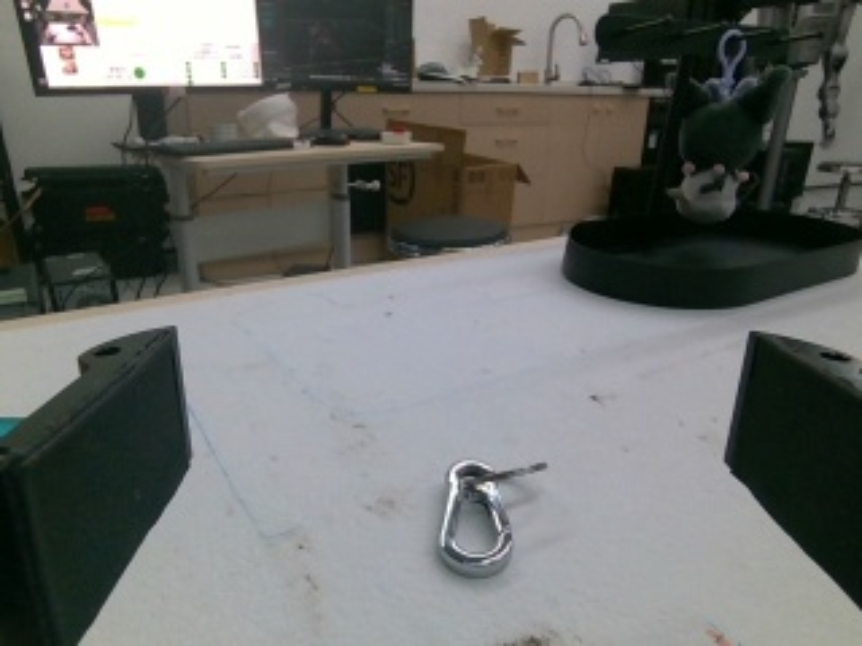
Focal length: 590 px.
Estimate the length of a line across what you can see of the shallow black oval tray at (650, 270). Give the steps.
Actual size ~ 24.4 cm
Opposite edges: (564, 267), (857, 256)
Size in pixels = sqrt((857 - 564)**2 + (267 - 256)**2) = 293 px
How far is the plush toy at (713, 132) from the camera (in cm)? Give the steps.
Actual size ~ 6.2 cm
Opposite edges: (685, 121), (755, 150)
Size in pixels = sqrt((755 - 685)**2 + (150 - 121)**2) = 76 px
Depth = focal length * actual size / size in pixels = 590 * 6.2 / 76 = 48.1 cm
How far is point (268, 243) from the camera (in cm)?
227.2
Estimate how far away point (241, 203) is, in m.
2.18
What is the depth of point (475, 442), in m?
0.25
